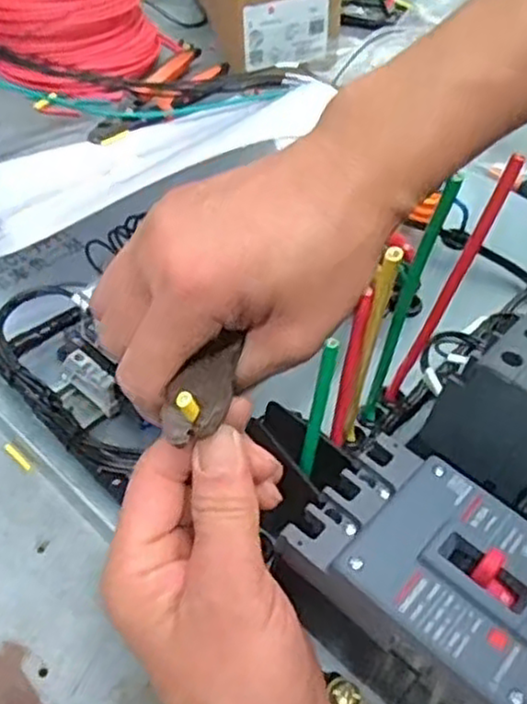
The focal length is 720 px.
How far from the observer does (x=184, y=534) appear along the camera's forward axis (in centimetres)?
28.6

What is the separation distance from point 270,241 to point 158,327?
5.3cm

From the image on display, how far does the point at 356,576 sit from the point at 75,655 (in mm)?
136

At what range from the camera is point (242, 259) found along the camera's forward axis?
26.7 centimetres

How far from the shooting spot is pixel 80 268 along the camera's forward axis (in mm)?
471

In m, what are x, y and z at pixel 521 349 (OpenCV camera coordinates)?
(0.107, -0.001, 0.310)

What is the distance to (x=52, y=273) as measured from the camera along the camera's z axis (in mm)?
466

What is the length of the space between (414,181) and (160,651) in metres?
0.20

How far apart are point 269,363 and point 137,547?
0.288 ft

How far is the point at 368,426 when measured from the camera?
41.1 centimetres

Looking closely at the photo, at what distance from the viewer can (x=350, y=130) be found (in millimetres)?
286

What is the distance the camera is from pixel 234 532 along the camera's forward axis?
0.27m

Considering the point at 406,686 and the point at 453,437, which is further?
the point at 453,437

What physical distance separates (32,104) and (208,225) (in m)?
0.42

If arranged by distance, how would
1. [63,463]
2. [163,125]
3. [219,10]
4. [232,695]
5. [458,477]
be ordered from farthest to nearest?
[219,10], [163,125], [63,463], [458,477], [232,695]

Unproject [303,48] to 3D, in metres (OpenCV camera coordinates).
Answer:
(0.036, -0.286, 0.673)

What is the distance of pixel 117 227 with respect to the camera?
0.46m

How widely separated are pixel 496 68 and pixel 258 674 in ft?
0.77

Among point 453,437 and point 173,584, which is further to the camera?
point 453,437

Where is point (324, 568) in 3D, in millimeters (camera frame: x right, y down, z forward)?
(24, 86, 291)

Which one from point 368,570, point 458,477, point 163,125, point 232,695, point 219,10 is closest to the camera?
point 232,695

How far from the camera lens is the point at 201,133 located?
0.59 m

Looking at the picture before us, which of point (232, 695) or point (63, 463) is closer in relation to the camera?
point (232, 695)
